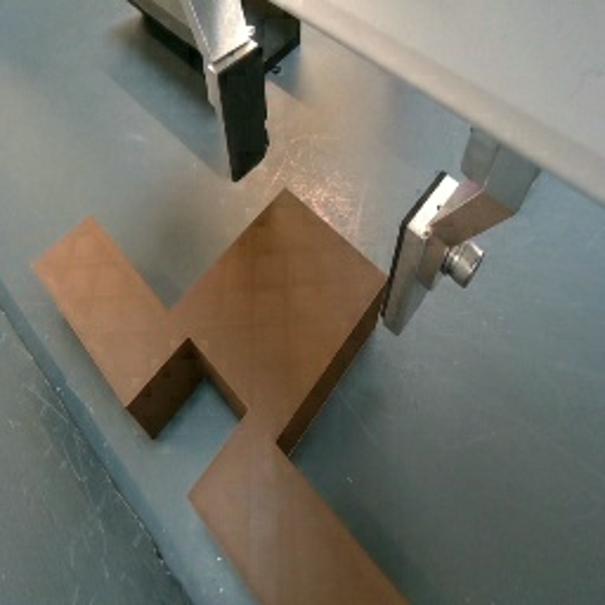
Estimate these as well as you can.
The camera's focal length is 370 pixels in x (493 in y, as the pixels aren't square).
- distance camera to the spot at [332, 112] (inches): 9.6
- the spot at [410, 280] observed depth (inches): 4.9
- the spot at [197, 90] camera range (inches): 10.1
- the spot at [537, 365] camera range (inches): 6.7
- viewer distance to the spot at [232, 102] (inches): 6.1
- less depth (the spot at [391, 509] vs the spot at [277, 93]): spot at [391, 509]
